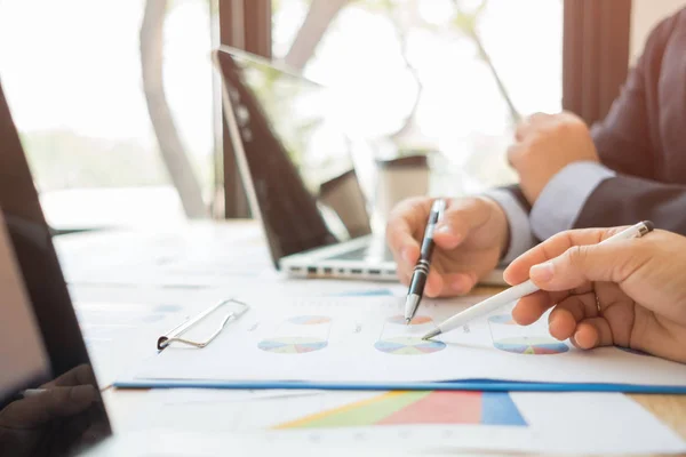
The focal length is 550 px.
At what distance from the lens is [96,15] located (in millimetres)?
1477

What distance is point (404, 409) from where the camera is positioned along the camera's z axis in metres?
0.29

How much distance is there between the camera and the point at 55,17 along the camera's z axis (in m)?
1.36

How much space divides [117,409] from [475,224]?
1.37ft

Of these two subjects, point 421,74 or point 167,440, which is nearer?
point 167,440

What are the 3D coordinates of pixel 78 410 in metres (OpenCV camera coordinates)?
(-0.12, 0.08, 0.25)

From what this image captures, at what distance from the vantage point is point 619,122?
3.09ft

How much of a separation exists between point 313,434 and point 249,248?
0.66m

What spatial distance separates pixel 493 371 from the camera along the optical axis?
335 mm

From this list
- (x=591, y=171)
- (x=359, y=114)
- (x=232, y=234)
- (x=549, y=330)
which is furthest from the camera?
(x=359, y=114)

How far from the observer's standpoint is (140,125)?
154 cm

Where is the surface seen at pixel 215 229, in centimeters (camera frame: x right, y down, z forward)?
(-27, 0, 119)

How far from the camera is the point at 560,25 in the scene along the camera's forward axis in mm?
1351

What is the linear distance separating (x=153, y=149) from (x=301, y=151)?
875 mm

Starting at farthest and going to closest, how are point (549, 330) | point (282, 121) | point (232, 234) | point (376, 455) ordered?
point (232, 234), point (282, 121), point (549, 330), point (376, 455)

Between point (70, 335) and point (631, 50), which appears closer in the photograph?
point (70, 335)

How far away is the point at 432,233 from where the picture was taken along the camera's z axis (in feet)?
1.82

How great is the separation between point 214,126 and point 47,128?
0.40 m

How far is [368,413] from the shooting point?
0.29 m

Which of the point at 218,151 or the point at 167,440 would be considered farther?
the point at 218,151

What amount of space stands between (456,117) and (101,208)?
981 millimetres

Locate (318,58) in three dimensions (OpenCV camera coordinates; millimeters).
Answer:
(-69, -477, 1553)

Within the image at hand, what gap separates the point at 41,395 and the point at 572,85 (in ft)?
4.49
